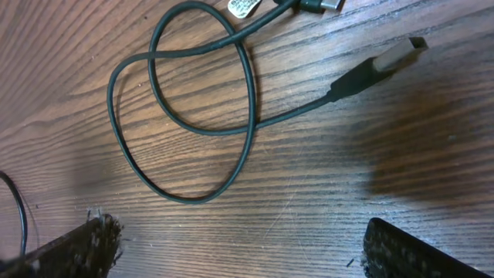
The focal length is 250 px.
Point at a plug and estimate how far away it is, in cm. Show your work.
Position in the image: (380, 66)
Edge pixels: (370, 58), (382, 81)
Size in the image = √((382 - 370)² + (81 - 58)²) = 26 px
Actual size ≈ 1.0 cm
Distance from the camera = focal length × actual size / size in the image = 250 × 1.0 / 26 = 9.6 cm
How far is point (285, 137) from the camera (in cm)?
12.4
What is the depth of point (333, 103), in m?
0.110
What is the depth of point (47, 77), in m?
0.205
